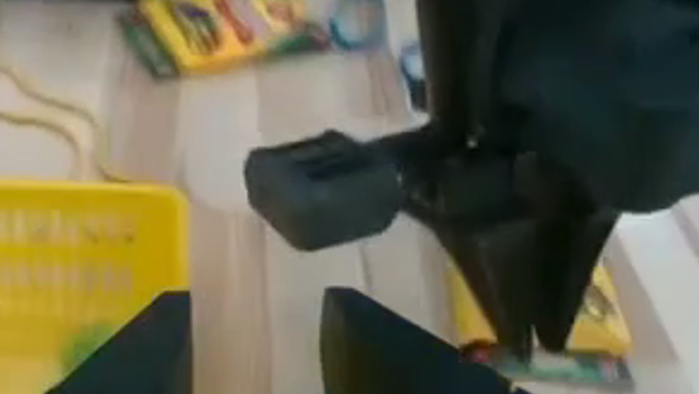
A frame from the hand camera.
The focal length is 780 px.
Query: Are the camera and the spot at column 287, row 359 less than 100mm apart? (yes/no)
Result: No
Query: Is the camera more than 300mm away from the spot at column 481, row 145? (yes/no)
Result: No
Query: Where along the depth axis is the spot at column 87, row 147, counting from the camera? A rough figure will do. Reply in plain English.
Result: I'd say 380mm.
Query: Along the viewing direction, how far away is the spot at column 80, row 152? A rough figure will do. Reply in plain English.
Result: 376mm from the camera.
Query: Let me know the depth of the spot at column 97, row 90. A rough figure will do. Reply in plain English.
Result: Approximately 416mm.
